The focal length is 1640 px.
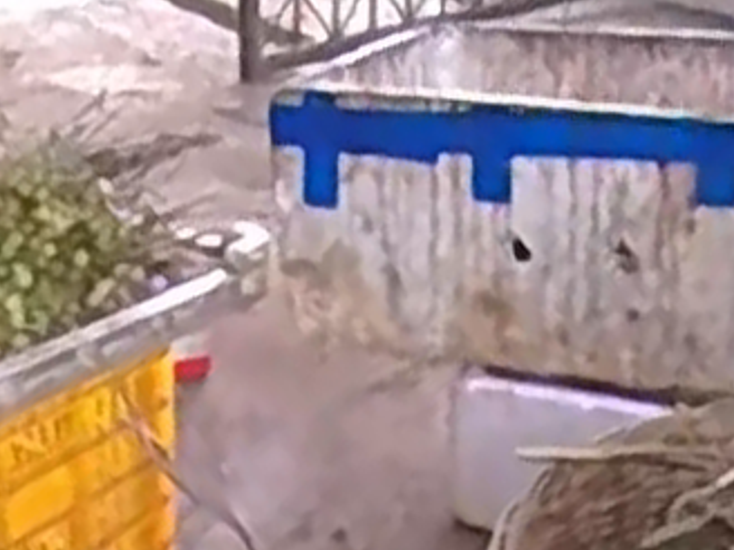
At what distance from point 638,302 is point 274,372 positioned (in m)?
0.653

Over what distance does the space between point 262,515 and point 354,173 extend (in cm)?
35.6

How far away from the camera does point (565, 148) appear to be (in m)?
1.466

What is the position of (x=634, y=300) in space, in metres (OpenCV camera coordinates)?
(0.240, 0.023, 1.477)

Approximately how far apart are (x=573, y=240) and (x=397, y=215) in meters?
0.171

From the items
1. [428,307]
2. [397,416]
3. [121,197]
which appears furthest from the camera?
[397,416]

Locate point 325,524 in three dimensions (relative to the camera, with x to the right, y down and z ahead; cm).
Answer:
(-4.1, 24.5, 160.2)

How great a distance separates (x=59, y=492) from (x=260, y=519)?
0.369 metres

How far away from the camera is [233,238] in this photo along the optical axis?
4.468 ft

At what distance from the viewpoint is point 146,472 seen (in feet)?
4.513

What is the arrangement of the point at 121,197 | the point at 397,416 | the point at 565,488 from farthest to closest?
the point at 397,416 → the point at 121,197 → the point at 565,488

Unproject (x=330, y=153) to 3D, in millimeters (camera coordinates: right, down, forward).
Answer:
(-35, -115, 1568)

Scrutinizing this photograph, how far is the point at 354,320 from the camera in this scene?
159.6cm

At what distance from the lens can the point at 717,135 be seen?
140.6 centimetres

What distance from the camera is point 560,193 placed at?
146.5cm

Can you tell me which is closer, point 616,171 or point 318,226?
point 616,171

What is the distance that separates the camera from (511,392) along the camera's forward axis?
1.533m

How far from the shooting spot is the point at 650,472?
972mm

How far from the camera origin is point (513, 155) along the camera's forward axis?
58.19 inches

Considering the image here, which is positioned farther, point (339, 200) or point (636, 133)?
point (339, 200)

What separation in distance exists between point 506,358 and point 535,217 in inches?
5.55

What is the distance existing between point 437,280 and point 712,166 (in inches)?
11.03

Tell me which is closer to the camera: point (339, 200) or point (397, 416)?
point (339, 200)
